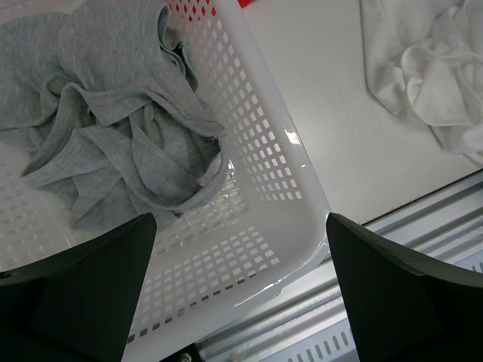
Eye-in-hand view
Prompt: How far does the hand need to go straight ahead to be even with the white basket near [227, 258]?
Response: 4.0cm

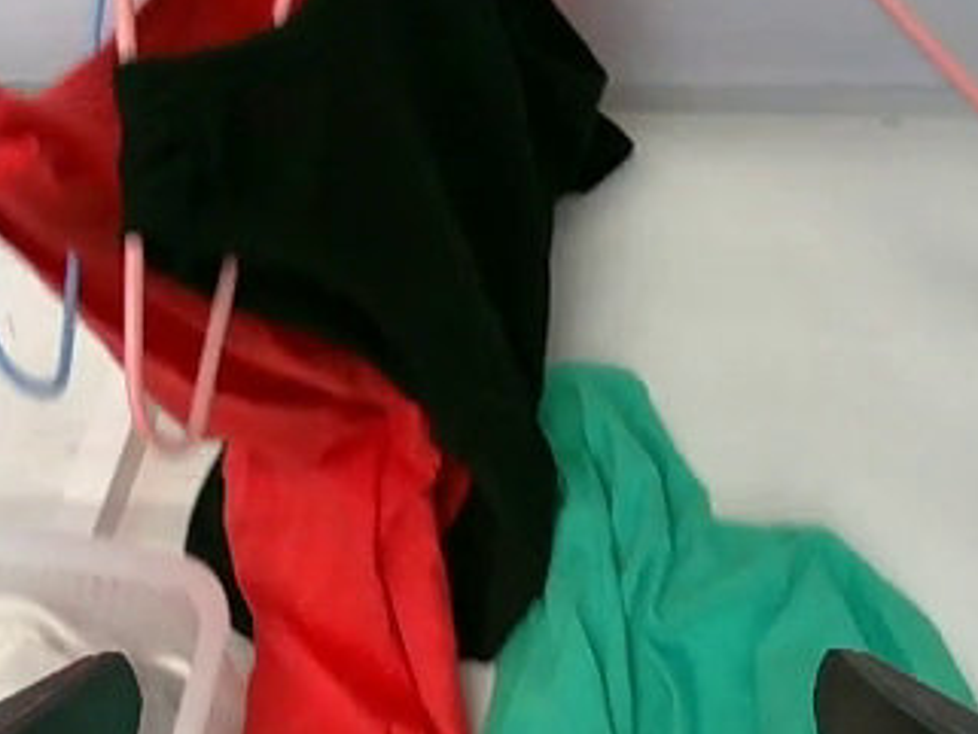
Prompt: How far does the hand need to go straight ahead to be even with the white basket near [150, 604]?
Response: 25.4cm

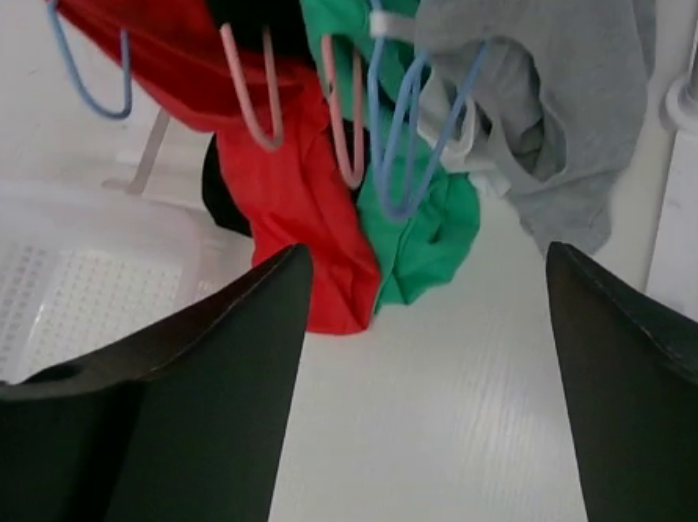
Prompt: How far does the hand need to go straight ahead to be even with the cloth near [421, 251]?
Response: 19.4cm

